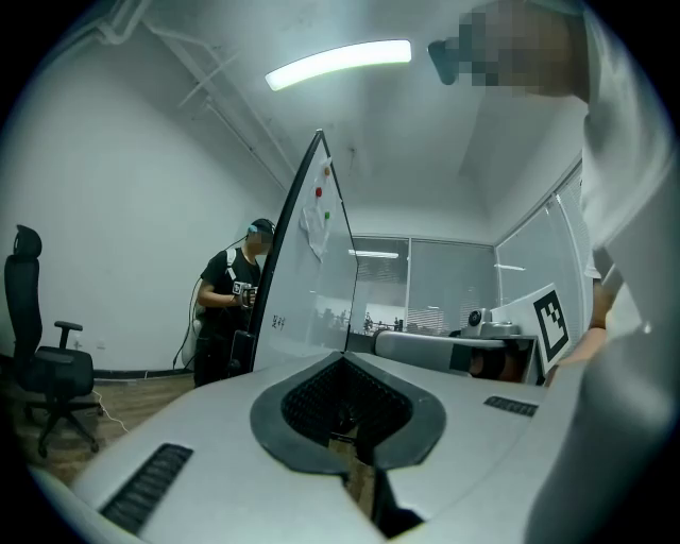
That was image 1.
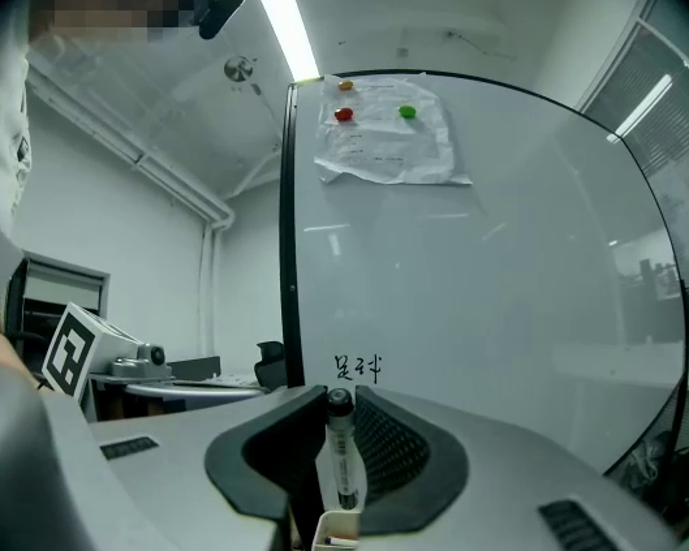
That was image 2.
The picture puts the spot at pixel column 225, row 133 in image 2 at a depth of 6.3 feet.
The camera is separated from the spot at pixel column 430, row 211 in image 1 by 7.0 feet.
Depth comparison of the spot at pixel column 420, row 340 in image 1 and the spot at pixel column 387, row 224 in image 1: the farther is the spot at pixel column 387, row 224 in image 1.
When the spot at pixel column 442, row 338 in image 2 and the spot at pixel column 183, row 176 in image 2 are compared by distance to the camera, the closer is the spot at pixel column 442, row 338 in image 2.
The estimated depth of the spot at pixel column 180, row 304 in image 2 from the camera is 6.0 feet.
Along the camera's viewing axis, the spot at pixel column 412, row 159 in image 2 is 0.8 feet out.
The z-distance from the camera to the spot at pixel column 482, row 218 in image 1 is 6.1 feet.
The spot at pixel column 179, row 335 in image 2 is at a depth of 5.6 feet.
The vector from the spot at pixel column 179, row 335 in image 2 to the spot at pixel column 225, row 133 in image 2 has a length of 8.0 feet.
